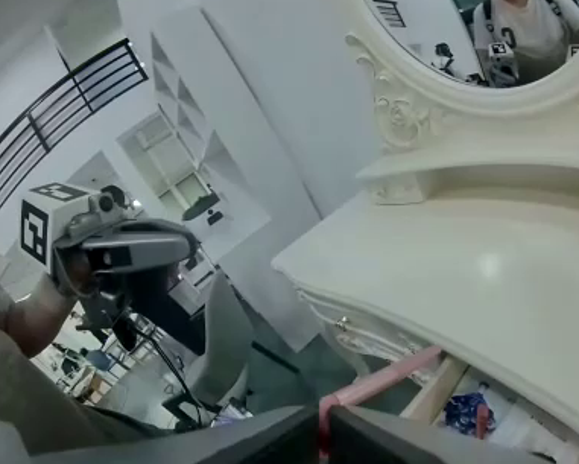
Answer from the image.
Point column 330, row 113 sits 0.80 metres from the camera.
Measured from the camera, point column 310, row 155 is 1.06 metres away.
In camera coordinates, point column 520, row 225 has a depth of 0.25 metres.
Between point column 234, row 192 and point column 271, row 318, the one lying at greater depth is point column 234, row 192.
